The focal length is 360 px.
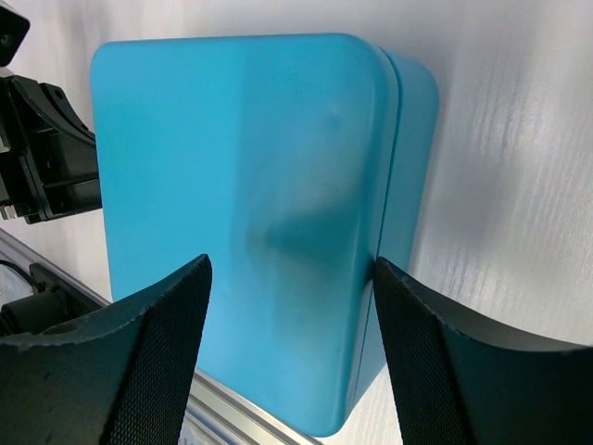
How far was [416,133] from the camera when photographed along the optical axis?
153 mm

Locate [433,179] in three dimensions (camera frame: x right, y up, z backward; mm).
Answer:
(67, 21, -178)

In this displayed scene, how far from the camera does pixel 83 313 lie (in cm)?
44.2

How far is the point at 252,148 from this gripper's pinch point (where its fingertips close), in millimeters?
51

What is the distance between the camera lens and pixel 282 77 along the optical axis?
0.138m

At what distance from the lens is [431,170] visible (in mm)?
178

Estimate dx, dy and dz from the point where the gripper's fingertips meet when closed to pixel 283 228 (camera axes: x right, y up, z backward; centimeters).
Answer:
(-0.3, 1.5, -0.3)

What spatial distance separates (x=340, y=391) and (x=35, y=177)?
0.248 m

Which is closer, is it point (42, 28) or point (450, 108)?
point (450, 108)

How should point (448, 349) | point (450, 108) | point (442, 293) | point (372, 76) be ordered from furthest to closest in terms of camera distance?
point (442, 293), point (450, 108), point (372, 76), point (448, 349)

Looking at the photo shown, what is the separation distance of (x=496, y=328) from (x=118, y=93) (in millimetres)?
190

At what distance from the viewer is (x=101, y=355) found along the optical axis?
6.6 centimetres

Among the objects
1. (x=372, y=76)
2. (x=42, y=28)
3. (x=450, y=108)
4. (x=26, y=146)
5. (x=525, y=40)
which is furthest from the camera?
(x=42, y=28)

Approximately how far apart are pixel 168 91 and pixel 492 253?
0.168m

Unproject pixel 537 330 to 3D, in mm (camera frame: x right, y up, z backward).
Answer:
(111, -50, -166)

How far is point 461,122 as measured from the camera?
0.543 feet

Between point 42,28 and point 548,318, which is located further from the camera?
point 42,28

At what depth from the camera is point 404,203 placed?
0.535 feet

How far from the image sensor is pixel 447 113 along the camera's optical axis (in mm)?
168

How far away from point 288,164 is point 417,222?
0.082 meters

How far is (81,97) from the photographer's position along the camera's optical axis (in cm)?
35.2

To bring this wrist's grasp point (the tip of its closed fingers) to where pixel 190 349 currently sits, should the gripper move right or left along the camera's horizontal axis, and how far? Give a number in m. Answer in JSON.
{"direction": "left", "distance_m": 0.033}

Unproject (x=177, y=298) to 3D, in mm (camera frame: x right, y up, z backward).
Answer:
(-36, -23, -107)

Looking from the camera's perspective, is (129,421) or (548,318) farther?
(548,318)

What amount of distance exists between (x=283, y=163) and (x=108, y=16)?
26.1cm

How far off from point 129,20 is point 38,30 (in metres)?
0.164

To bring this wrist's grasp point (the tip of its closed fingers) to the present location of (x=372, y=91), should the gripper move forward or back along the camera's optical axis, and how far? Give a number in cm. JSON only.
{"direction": "back", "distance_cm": 2.8}
